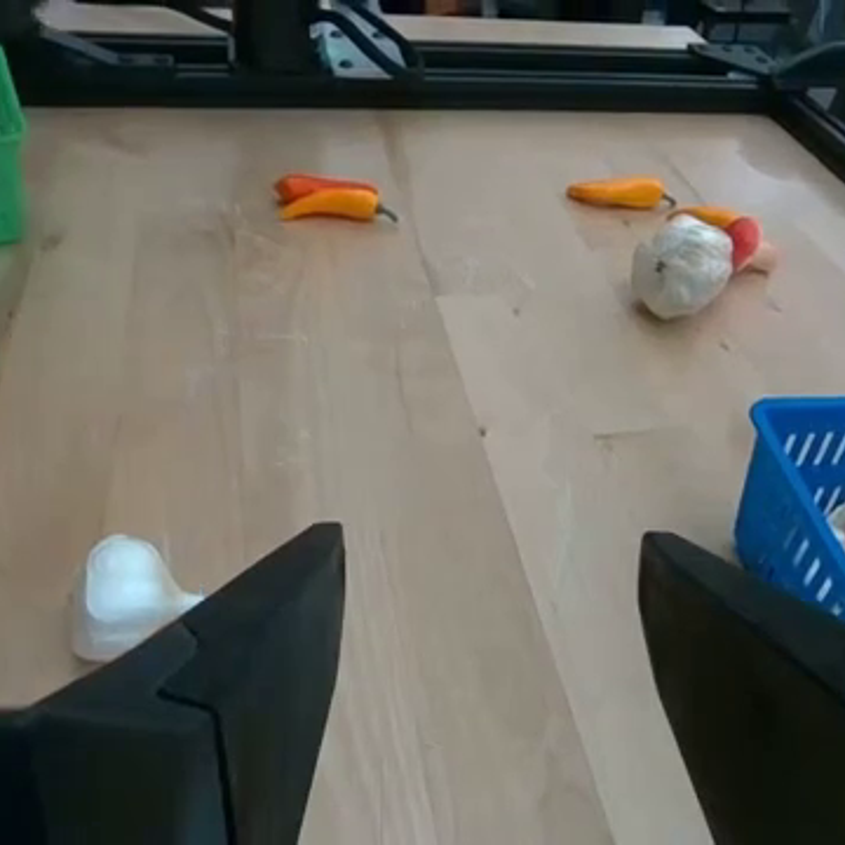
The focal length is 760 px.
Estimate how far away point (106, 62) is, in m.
0.462
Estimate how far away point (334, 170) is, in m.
0.448
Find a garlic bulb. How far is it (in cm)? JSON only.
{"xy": [684, 261], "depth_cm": 34.8}
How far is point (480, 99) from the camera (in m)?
0.524
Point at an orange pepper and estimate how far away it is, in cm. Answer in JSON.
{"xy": [348, 203], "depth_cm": 40.3}
